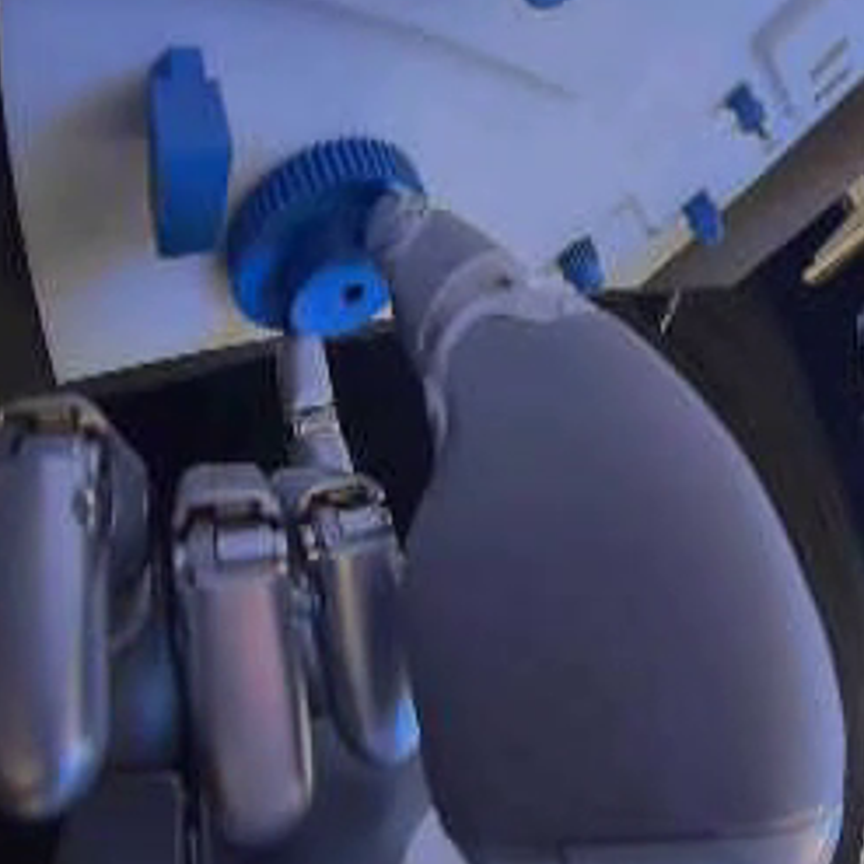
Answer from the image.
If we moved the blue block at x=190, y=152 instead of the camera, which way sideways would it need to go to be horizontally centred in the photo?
right

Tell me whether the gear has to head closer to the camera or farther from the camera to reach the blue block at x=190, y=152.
closer

